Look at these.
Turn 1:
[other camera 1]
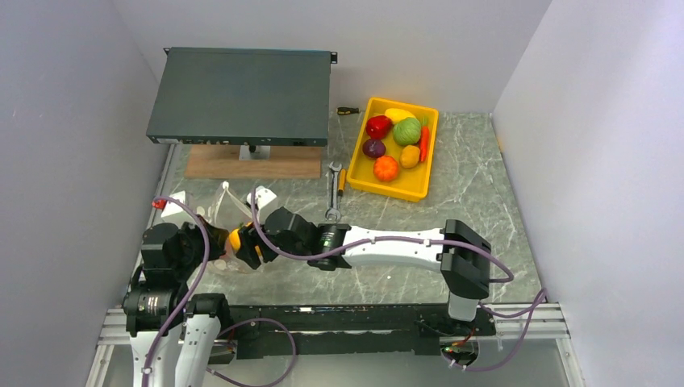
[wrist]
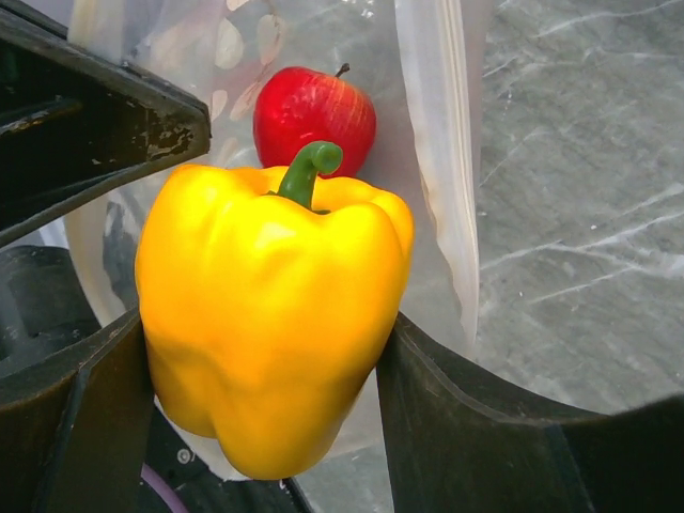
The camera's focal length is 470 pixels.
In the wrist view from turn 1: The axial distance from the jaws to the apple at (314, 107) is 15 cm.
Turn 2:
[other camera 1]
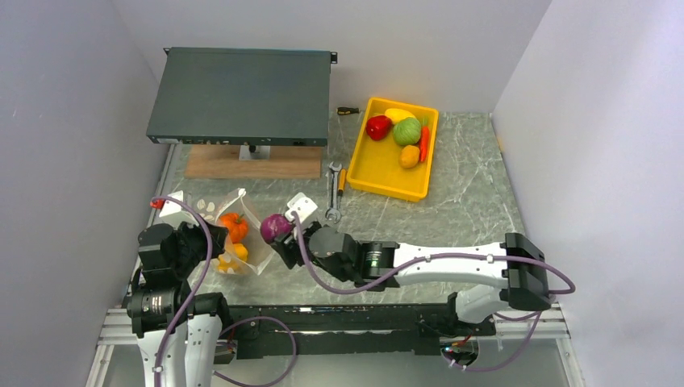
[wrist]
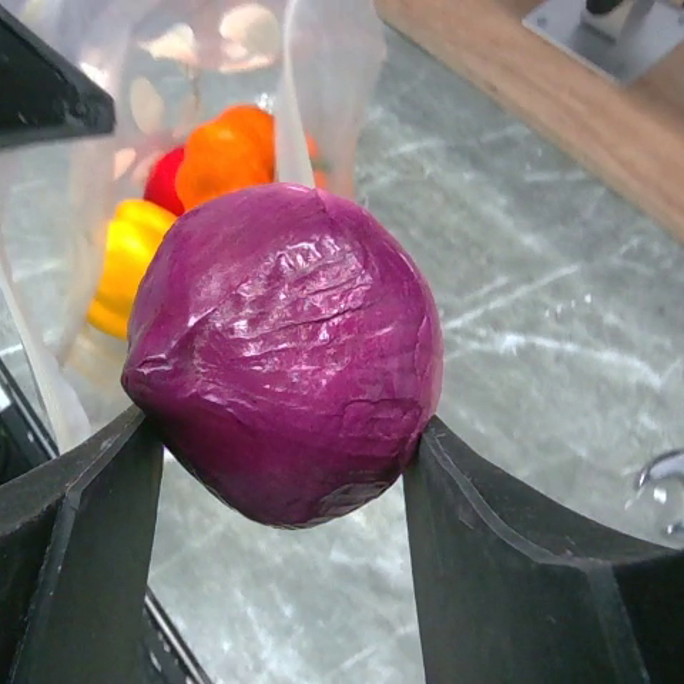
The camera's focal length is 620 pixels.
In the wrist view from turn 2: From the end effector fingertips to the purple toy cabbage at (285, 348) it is 4 cm.
